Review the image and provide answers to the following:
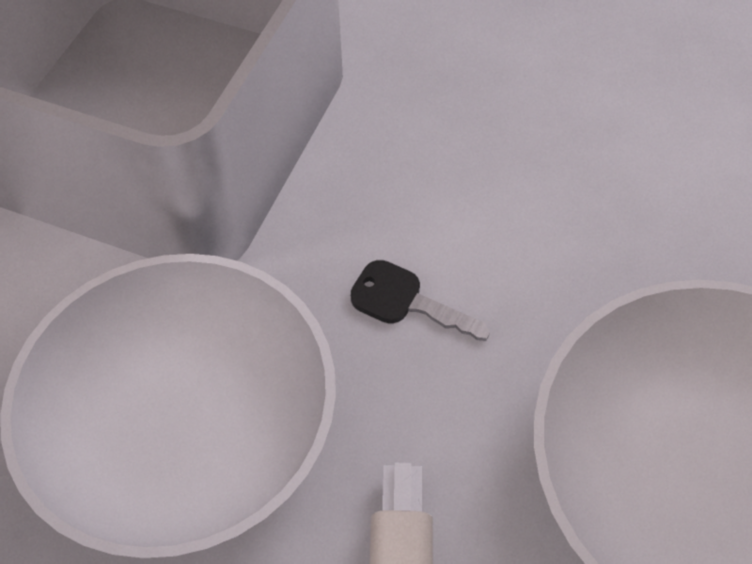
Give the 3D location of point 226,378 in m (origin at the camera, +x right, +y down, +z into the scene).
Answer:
(-0.049, 0.031, 0.314)

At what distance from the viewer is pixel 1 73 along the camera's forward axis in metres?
0.362

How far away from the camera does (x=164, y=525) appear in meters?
0.283

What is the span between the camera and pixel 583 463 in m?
0.292

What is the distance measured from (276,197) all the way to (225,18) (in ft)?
0.303

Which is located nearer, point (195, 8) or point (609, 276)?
point (609, 276)

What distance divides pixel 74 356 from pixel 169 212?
55 mm

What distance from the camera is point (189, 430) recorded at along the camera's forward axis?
0.998ft

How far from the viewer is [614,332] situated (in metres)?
0.305

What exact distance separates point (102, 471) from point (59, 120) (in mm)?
107

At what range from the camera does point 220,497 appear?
0.955ft

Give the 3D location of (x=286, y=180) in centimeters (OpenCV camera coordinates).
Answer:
(-3.4, -3.8, 36.1)

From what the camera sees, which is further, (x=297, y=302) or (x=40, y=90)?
(x=40, y=90)

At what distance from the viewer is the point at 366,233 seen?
349 mm

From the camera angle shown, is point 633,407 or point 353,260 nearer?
point 633,407

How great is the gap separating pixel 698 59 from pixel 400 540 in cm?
23.6

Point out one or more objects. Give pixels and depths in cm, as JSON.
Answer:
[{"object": "plug", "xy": [401, 520], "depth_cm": 27.9}, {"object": "key", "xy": [406, 298], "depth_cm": 33.0}]

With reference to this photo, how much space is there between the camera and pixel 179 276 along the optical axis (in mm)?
318
